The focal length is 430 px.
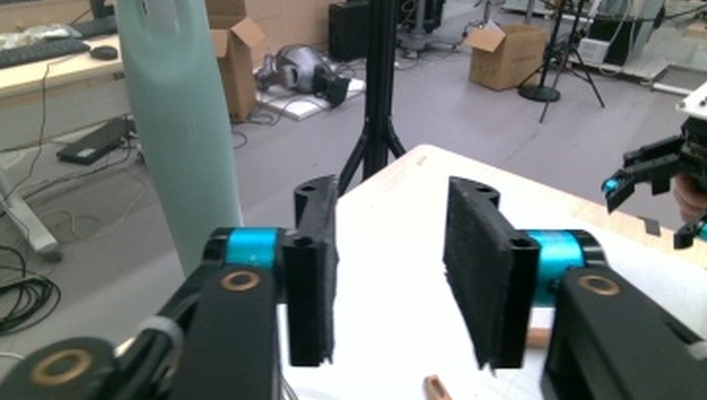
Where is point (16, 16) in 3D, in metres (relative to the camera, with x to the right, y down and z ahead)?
(-1.304, -0.709, 1.610)

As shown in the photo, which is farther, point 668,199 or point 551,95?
point 551,95

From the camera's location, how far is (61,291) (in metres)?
1.392

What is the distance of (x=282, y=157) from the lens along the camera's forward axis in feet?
7.060

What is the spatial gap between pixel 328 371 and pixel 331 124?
210.4cm

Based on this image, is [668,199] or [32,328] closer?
[32,328]

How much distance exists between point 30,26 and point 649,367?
2.198m

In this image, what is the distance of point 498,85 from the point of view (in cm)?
296.6

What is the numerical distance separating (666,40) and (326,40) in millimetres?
2939

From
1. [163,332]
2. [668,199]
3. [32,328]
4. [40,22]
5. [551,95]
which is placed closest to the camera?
[163,332]

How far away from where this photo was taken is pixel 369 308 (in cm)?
54.6

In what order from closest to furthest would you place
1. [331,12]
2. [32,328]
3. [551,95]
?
[32,328], [551,95], [331,12]

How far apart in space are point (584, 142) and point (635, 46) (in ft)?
5.209

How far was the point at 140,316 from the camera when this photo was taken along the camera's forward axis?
4.315 feet

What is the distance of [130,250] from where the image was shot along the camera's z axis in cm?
156.4

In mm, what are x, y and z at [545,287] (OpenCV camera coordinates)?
(35, 16, 78)

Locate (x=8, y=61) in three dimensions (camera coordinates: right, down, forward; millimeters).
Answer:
(-1075, -431, 1299)

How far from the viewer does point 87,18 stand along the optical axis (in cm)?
175.3

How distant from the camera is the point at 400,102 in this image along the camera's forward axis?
280.3cm

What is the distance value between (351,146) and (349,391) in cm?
188.6

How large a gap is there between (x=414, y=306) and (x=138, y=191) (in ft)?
5.563

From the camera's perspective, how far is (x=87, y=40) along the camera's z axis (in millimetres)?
1532

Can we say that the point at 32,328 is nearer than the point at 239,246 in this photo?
No
